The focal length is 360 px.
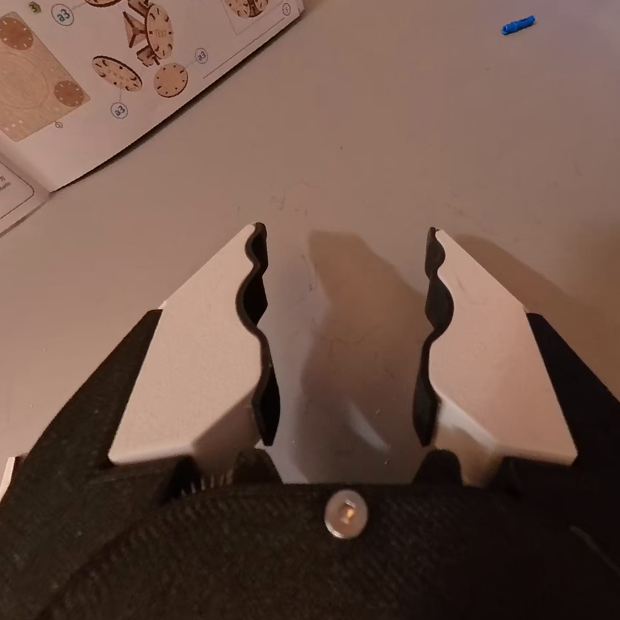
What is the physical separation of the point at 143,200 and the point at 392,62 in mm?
167

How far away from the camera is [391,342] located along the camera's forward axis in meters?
0.163

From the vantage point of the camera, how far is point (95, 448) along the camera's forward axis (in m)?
0.070

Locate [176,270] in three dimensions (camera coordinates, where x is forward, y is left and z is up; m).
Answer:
(0.179, 0.061, 0.021)

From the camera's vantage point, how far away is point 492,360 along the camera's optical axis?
76 millimetres

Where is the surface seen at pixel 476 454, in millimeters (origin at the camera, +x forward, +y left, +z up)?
(66, -31, -25)

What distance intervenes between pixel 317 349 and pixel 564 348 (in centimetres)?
10.3

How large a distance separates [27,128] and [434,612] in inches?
8.71

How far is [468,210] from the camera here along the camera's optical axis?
17.6 centimetres

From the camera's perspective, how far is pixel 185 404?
75 mm

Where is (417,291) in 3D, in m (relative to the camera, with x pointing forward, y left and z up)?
(0.167, -0.052, 0.010)

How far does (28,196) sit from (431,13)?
0.260m

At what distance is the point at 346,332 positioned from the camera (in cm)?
16.6

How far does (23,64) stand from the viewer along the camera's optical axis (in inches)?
6.12

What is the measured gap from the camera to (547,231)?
16.9 centimetres

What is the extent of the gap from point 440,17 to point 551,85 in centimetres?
8.7

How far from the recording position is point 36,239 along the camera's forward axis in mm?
189
